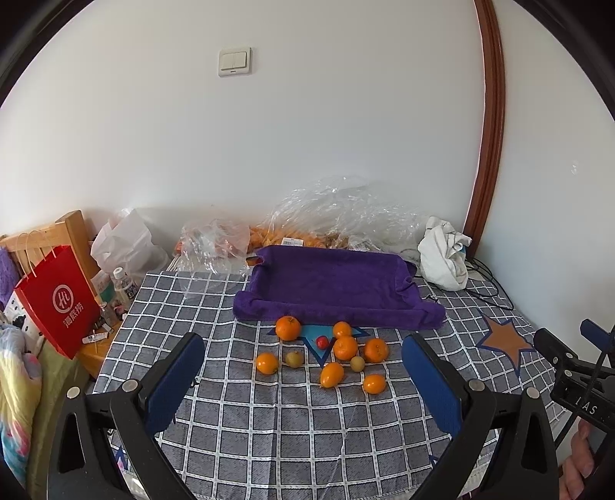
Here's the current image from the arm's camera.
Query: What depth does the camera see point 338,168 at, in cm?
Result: Point 338,168 sits 61 cm from the camera.
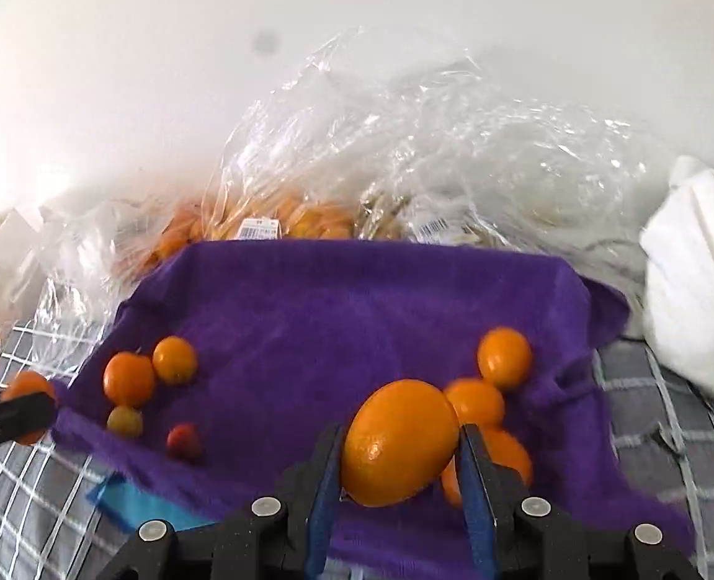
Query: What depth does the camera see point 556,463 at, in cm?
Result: Point 556,463 sits 15 cm from the camera.
